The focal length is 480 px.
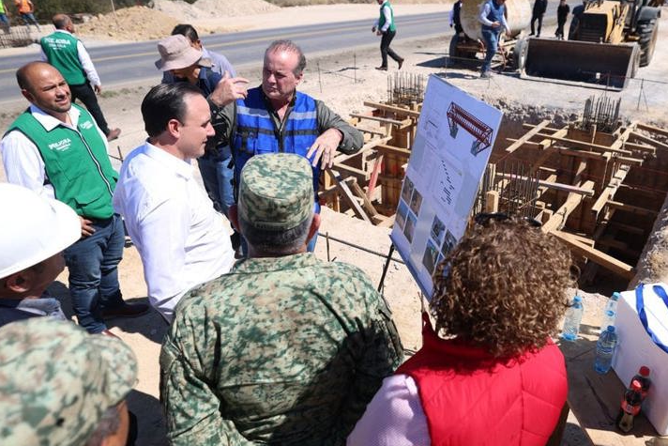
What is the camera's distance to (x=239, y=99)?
3.88 metres

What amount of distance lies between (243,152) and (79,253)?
1.37 metres

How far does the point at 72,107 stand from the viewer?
3806mm

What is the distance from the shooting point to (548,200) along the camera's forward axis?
304 inches

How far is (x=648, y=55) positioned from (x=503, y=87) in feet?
22.4

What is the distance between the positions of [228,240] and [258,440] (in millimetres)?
1274

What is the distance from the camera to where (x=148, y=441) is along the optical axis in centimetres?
355

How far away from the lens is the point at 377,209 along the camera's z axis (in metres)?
9.59

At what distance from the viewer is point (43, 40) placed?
669 centimetres

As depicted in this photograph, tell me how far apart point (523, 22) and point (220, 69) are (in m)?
15.6

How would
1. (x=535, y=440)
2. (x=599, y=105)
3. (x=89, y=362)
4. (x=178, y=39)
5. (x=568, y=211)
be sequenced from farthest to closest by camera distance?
(x=599, y=105), (x=568, y=211), (x=178, y=39), (x=535, y=440), (x=89, y=362)

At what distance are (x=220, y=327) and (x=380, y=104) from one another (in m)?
8.50

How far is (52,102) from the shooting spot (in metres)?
3.49

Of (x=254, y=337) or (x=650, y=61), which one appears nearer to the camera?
(x=254, y=337)

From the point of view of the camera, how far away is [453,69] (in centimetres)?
1484

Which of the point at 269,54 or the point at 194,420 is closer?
the point at 194,420

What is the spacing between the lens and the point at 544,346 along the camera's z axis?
1.49 meters

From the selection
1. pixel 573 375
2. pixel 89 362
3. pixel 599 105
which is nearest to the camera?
pixel 89 362

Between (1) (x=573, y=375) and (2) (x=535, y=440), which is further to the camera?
(1) (x=573, y=375)

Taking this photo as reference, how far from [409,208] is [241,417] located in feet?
4.61

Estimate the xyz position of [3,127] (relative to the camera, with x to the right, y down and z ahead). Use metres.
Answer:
(-6.24, -1.89, 10.59)

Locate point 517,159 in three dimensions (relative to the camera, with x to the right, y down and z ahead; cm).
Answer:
(341, -118, 830)

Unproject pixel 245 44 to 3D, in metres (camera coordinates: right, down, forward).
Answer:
(-3.49, -7.44, 20.57)
